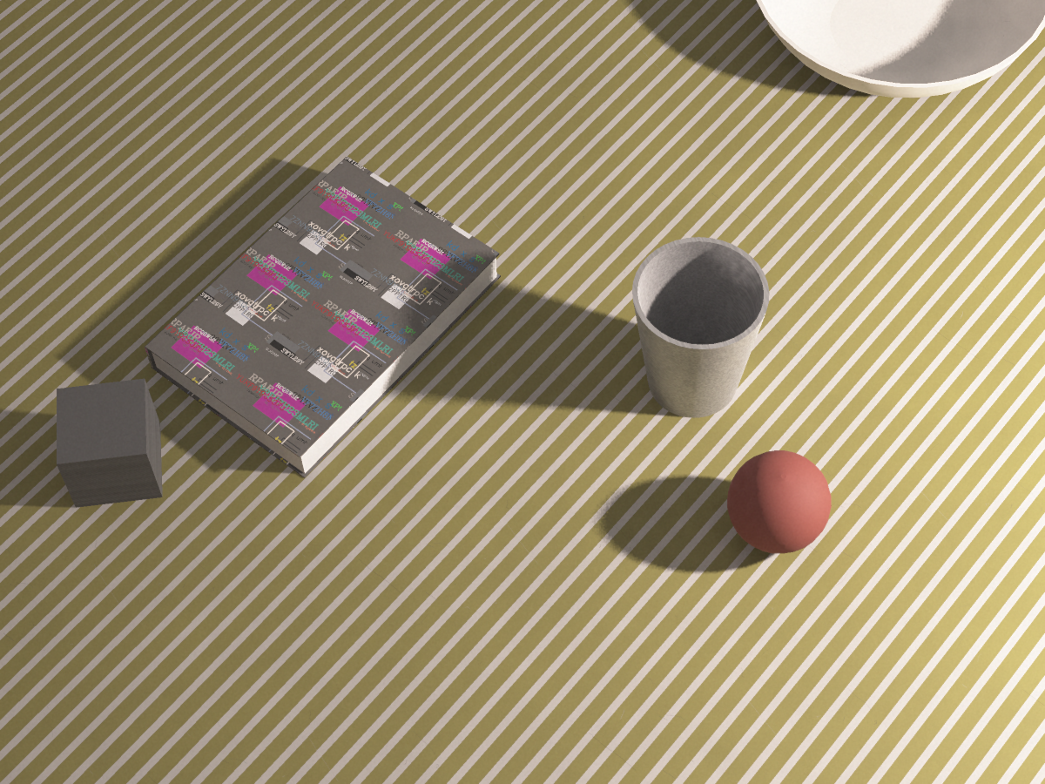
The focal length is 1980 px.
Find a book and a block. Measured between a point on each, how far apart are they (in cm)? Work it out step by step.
Book: at (324, 314), depth: about 116.8 cm
Block: at (109, 442), depth: about 109.5 cm
Gap across the image: about 13.4 cm
Depth gap = 116.8 - 109.5 = 7.3 cm
Total distance = sqrt(gap across the image^2 + depth gap^2) = sqrt(13.4^2 + 7.3^2) = 15.3 cm
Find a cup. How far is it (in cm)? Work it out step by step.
Pixel: (701, 312)
Edge pixels: (659, 403), (720, 240)
Size in the image = sqrt((720 - 659)^2 + (403 - 240)^2) = 174 px
Actual size: about 10.3 cm
Depth = focal length * actual size / size in the image = 1980 * 10.3 / 174 = 117.2 cm
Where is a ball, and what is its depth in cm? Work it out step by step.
Pixel: (778, 502)
Edge pixels: (742, 465), (815, 538)
Size in the image = sqrt((815 - 742)^2 + (538 - 465)^2) = 103 px
Actual size: about 5.6 cm
Depth = focal length * actual size / size in the image = 1980 * 5.6 / 103 = 107.7 cm
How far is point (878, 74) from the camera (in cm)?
128.1
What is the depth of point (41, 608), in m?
1.097
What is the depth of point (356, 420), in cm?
115.5
